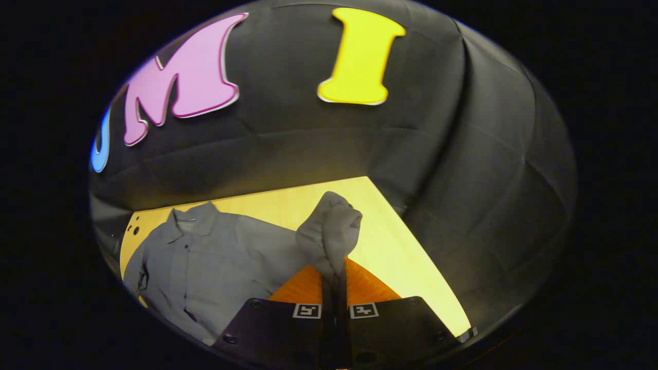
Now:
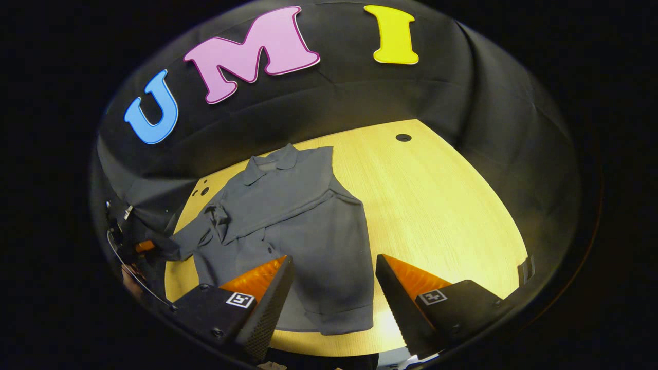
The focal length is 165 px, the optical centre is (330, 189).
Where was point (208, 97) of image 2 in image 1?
[126, 138]
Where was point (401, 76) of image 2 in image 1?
[353, 122]
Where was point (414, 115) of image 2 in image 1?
[364, 172]
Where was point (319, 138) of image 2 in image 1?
[247, 196]
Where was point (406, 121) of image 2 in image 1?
[352, 179]
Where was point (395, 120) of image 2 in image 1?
[339, 178]
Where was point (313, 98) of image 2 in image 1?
[230, 151]
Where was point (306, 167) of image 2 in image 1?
[217, 241]
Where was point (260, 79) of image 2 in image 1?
[168, 122]
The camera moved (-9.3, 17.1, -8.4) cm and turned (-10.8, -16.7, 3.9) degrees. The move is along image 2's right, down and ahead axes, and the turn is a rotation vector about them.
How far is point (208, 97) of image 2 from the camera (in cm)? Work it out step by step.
In image 1: (126, 138)
Lens distortion: too large to triangulate
Depth by eye ≈ 32.4 cm
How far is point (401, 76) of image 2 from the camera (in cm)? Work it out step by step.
In image 1: (353, 122)
Lens distortion: too large to triangulate
Depth by eye ≈ 39.0 cm
